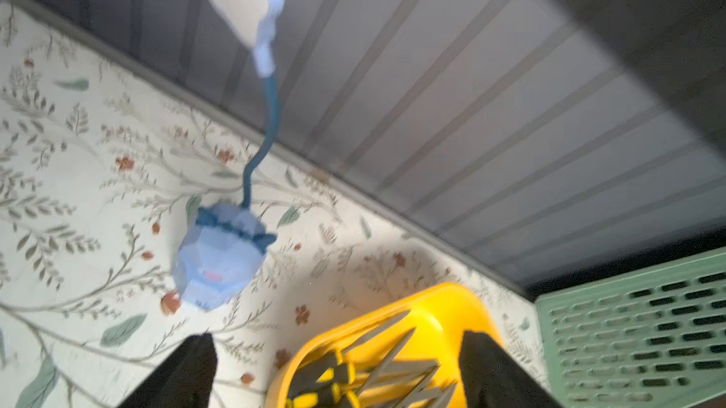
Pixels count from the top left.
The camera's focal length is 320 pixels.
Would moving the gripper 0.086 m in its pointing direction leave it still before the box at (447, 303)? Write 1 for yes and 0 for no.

1

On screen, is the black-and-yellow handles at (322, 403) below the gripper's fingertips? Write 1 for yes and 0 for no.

1

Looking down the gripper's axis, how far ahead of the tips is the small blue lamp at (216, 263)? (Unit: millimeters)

98 mm

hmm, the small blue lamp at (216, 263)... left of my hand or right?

left

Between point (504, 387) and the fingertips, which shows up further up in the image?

the fingertips

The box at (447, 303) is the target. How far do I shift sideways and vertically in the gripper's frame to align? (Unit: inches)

right by 4.8 in; down by 7.4 in

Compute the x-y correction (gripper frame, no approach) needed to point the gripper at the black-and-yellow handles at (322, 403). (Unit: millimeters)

left by 9 mm; down by 199 mm

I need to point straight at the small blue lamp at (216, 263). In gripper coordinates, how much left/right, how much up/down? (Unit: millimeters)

left by 75 mm; down by 59 mm

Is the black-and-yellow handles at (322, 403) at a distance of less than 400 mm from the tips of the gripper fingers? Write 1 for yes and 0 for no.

1

